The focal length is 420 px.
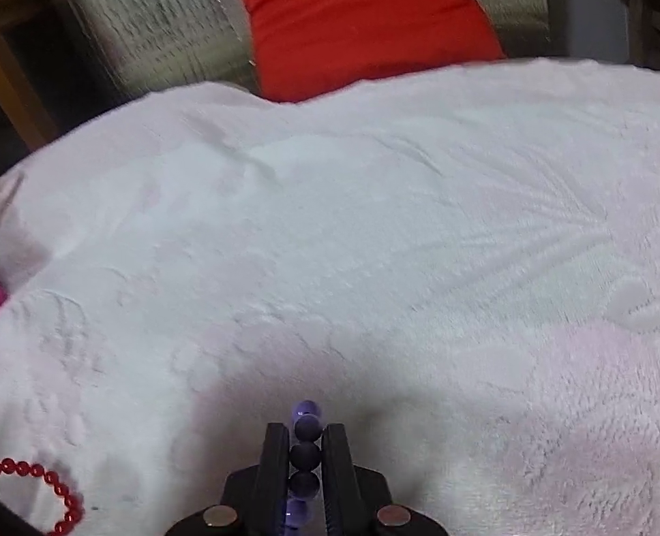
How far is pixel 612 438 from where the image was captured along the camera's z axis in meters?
0.12

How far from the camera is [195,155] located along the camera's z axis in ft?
1.35

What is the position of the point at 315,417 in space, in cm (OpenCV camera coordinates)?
(-0.4, 4.5, 12.1)

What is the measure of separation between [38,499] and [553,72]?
0.62 metres

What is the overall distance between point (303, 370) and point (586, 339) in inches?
5.19

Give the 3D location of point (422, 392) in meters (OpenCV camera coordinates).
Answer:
(0.039, 0.051, 0.166)

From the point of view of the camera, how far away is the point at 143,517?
0.526 ft

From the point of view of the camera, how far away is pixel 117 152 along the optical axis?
47.8cm

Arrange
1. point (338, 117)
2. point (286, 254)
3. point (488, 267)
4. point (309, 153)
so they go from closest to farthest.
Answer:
point (488, 267) → point (286, 254) → point (309, 153) → point (338, 117)

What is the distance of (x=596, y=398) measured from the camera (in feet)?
0.46

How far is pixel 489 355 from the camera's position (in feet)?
0.55

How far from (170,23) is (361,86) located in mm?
561

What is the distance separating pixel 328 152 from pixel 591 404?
28.9 cm

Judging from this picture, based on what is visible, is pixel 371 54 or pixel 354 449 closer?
pixel 354 449

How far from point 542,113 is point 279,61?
0.44 m

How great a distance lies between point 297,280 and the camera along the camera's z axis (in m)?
0.24

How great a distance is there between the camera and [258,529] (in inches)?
2.80

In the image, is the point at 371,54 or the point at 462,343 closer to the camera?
the point at 462,343

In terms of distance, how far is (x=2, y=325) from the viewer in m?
0.35

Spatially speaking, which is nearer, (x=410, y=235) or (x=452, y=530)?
(x=452, y=530)

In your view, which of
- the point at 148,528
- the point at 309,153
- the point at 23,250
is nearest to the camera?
the point at 148,528

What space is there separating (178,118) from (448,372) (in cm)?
44.6

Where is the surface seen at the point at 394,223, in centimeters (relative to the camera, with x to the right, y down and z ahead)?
(4.0, -2.8, 25.7)
